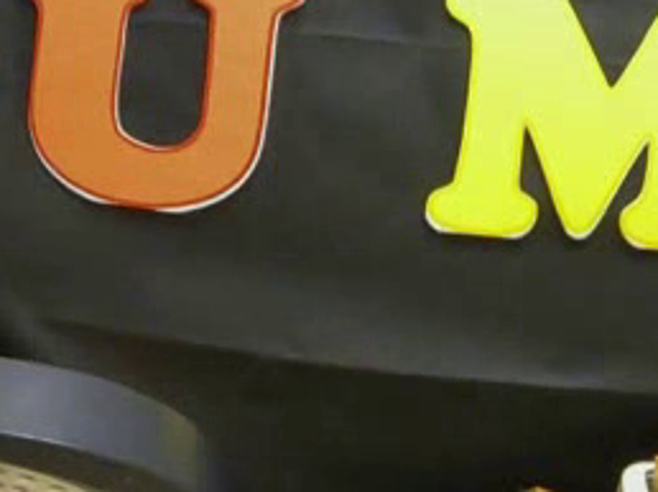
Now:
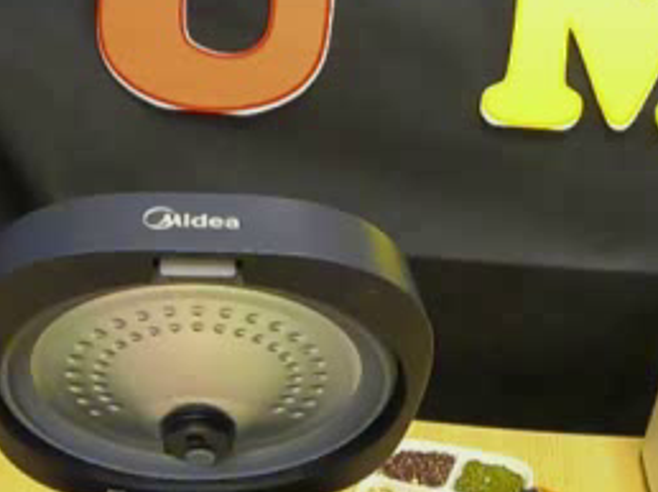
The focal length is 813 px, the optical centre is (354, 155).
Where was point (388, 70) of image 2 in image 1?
[328, 168]
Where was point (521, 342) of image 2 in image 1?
[464, 460]
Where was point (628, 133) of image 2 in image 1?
[589, 242]
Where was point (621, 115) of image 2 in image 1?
[580, 222]
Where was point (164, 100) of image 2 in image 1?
[94, 193]
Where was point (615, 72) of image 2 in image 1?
[576, 175]
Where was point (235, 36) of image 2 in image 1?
[168, 129]
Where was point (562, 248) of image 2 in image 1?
[510, 362]
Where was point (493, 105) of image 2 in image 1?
[440, 210]
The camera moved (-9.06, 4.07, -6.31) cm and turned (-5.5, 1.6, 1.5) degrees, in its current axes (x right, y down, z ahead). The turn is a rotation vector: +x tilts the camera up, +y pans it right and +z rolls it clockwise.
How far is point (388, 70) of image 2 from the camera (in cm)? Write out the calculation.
In image 1: (328, 168)
Lens distortion: too large to triangulate
Depth by eye ≈ 88.2 cm
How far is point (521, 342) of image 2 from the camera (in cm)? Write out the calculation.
In image 1: (464, 460)
Lens distortion: too large to triangulate
Depth by eye ≈ 90.2 cm
